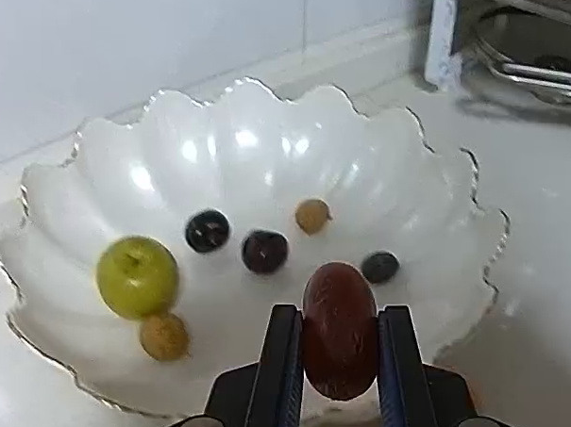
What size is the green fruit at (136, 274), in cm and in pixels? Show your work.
Real size ~ 4.5 cm
Endpoints: (123, 237), (150, 314)
Size in the image = sqrt((150 - 123)**2 + (314 - 237)**2) = 82 px
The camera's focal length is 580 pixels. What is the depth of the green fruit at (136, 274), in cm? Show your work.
Distance = focal length * real size / size in the image = 580 * 4.5 / 82 = 31.8 cm
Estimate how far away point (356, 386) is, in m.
0.116
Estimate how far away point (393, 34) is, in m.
0.581
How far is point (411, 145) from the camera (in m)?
0.393
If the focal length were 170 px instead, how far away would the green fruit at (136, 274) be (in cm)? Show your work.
Distance = focal length * real size / size in the image = 170 * 4.5 / 82 = 9.3 cm
